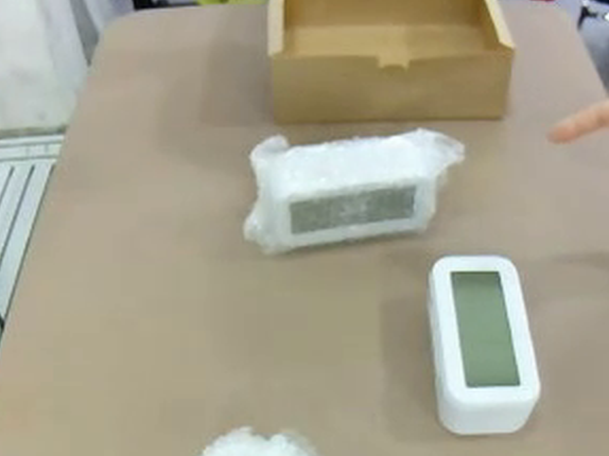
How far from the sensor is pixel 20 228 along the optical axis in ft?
3.010

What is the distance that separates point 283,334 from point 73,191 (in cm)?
28.4

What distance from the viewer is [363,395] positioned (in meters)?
0.580

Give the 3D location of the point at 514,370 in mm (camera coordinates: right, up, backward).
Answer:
(151, -100, -534)

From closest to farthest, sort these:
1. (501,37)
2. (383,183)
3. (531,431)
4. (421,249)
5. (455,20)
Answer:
(531,431) < (383,183) < (421,249) < (501,37) < (455,20)

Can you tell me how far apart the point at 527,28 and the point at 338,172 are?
17.18 inches

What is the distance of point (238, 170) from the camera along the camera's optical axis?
2.501 feet

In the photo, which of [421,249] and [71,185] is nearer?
[421,249]

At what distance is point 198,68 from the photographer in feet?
2.928

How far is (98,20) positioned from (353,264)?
76.30 inches

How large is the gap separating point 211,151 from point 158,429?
0.319 metres

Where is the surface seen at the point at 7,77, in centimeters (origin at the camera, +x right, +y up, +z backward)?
(-81.7, 43.7, -202.1)

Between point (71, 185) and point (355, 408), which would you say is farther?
point (71, 185)

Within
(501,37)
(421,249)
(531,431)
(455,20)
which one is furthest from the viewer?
(455,20)

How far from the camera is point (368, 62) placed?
2.473 ft

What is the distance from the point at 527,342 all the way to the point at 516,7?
571 millimetres

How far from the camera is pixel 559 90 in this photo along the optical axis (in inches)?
33.08

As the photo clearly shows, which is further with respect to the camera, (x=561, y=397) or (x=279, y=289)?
(x=279, y=289)

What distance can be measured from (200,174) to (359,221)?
0.176 metres

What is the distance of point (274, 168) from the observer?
0.645 meters

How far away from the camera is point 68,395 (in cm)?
59.2

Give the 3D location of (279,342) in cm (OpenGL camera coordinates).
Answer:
(-2.1, -9.2, -61.9)

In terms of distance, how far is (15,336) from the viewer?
637 mm
